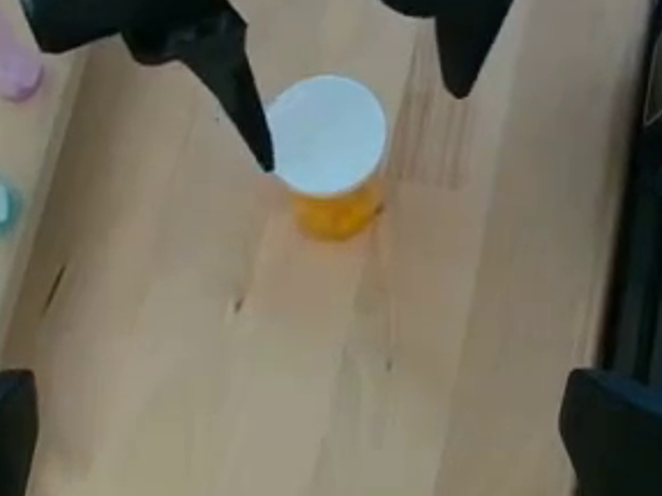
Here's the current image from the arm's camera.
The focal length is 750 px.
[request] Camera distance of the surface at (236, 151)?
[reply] 0.354 meters
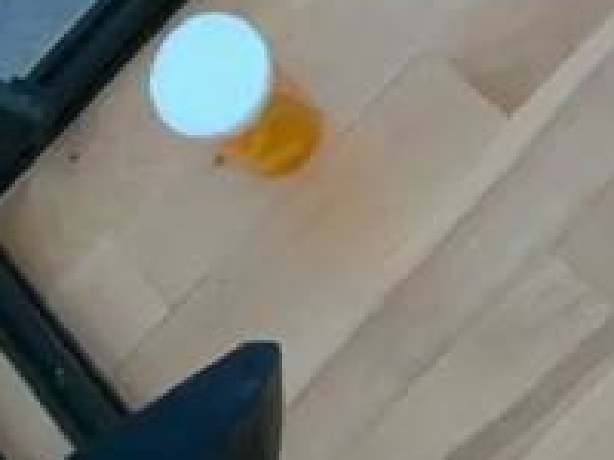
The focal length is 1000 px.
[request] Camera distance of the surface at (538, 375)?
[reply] 0.358 meters
